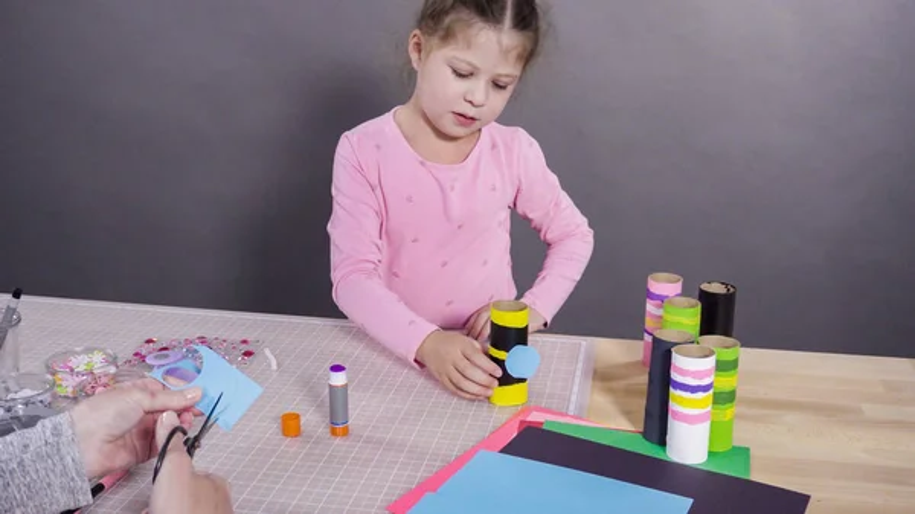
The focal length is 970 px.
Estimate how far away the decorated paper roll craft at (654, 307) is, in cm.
139.8
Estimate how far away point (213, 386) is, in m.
1.138
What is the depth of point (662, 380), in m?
1.173
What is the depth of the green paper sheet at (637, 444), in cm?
117.4
